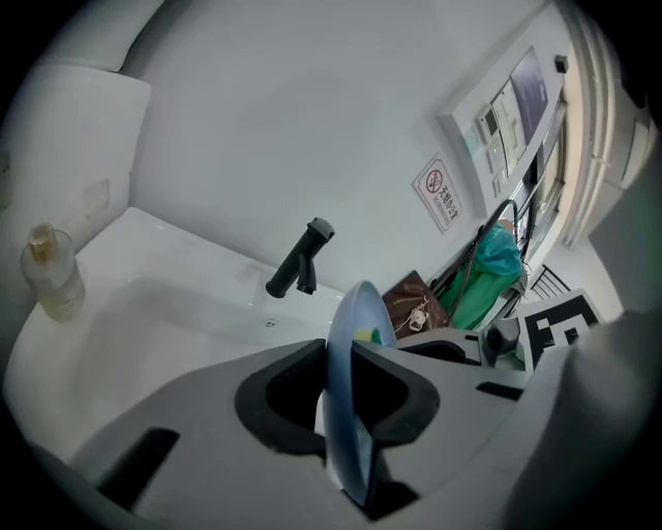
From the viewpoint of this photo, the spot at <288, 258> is 28.3 cm away.
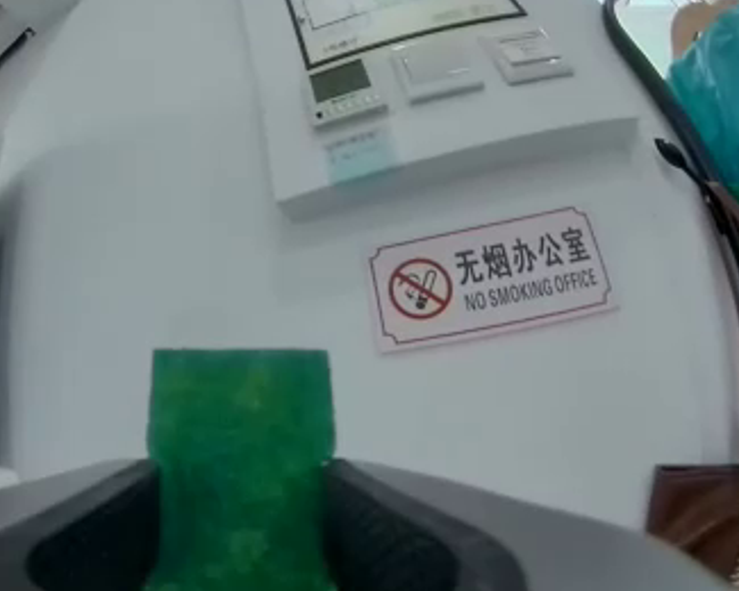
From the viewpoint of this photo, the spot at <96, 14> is 59.3 cm away.
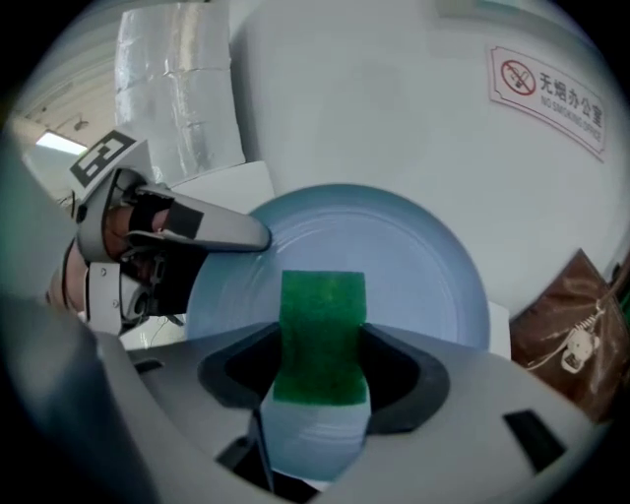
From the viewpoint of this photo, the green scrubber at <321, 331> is 8.7 cm away.
